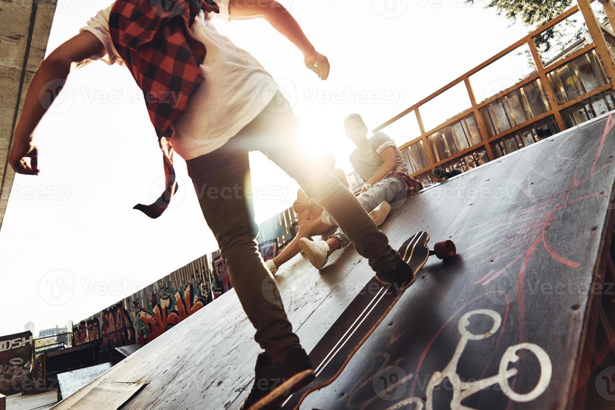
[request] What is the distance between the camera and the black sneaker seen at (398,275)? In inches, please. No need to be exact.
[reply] 47
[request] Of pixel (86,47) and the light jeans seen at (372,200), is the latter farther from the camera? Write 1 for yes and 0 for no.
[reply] 1
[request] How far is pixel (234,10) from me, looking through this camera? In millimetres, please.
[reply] 1326
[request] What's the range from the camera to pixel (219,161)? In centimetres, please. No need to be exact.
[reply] 117
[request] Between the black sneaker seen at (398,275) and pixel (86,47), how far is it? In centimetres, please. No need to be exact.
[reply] 118
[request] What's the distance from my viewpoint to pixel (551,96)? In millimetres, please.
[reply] 3596
